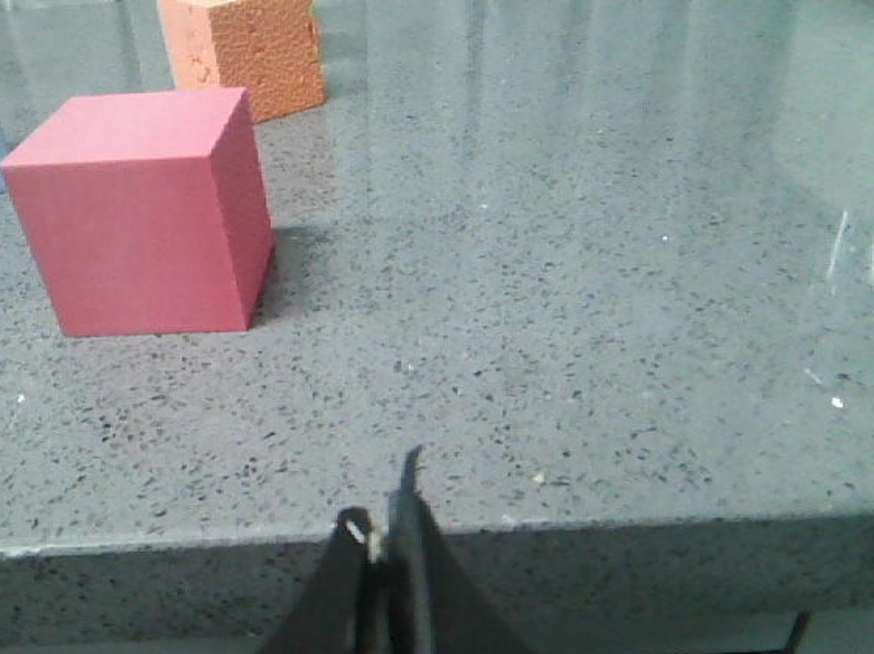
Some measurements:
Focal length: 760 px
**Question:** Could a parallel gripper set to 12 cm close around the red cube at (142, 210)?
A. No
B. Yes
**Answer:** B. Yes

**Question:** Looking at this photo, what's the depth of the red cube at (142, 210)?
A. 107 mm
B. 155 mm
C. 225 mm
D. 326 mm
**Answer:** C. 225 mm

